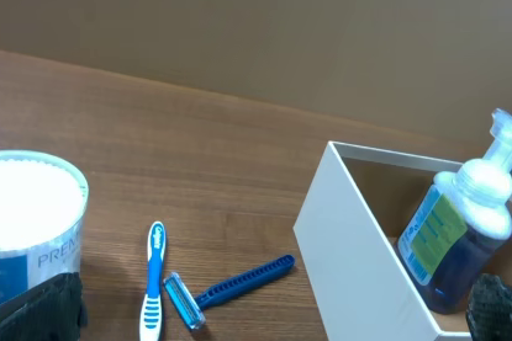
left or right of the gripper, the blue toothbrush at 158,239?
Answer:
left
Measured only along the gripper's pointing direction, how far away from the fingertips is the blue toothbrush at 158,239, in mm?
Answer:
183 millimetres
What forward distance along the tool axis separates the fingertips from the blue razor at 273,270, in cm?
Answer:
17.8 centimetres
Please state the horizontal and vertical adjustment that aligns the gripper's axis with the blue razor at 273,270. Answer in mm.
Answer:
left: 5 millimetres; down: 155 millimetres
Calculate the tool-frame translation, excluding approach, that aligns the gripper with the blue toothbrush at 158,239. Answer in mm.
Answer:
left: 96 millimetres; down: 129 millimetres
